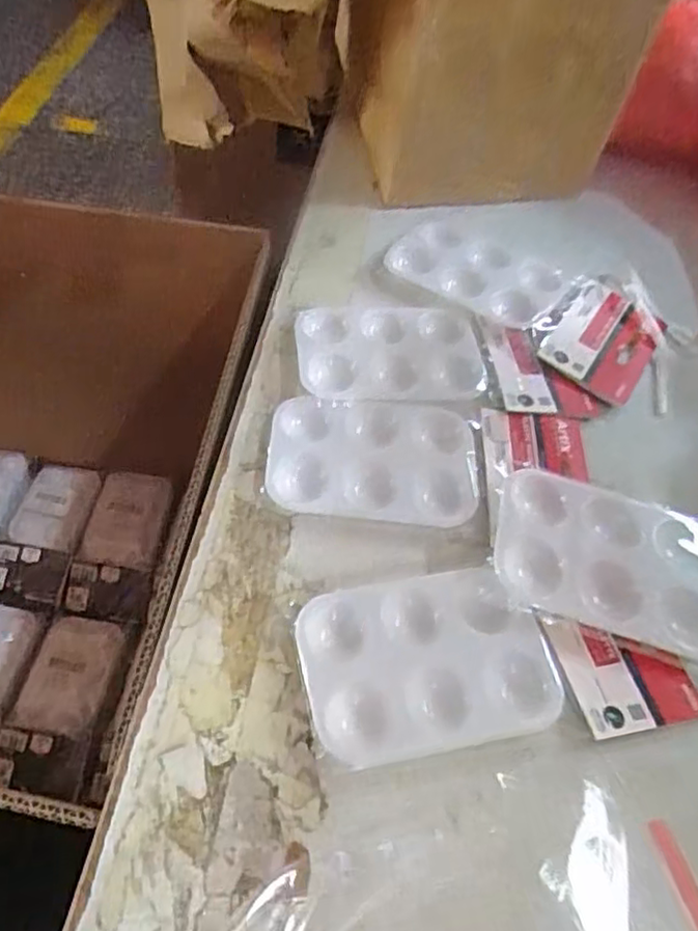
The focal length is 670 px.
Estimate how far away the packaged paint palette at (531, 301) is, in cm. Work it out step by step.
Edges: (383, 265), (665, 340)
Actual size: about 21.2 cm
Apparent size = sqrt((665 - 383)^2 + (340 - 265)^2) = 292 px
Distance = focal length * actual size / apparent size = 670 * 21.2 / 292 = 48.6 cm
